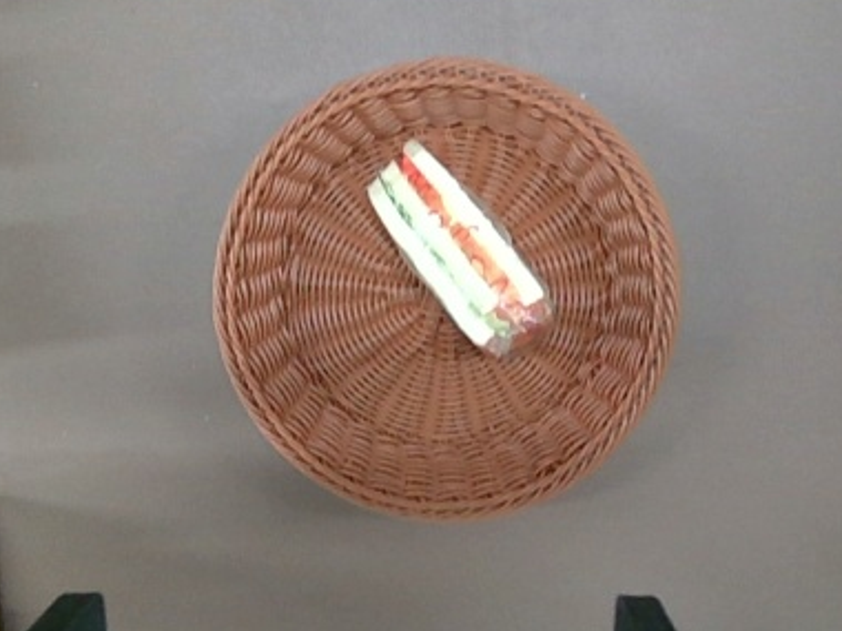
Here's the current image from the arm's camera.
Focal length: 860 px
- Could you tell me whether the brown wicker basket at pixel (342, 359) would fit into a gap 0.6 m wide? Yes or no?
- yes
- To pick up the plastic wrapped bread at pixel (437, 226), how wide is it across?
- 0.052 m
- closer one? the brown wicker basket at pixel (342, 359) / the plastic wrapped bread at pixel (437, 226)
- the plastic wrapped bread
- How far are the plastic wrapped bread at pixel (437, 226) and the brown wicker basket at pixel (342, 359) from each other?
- 0.137 m
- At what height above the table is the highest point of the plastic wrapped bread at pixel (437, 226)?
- 0.133 m
